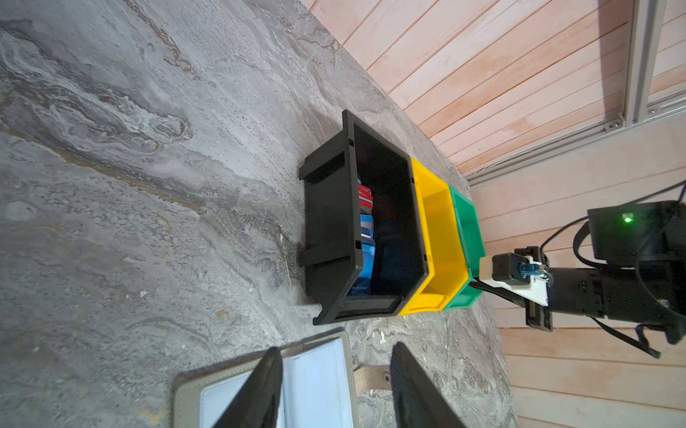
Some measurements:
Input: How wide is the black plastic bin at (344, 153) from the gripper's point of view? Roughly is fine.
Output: 13 cm
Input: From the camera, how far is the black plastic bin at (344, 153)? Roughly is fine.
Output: 22 cm
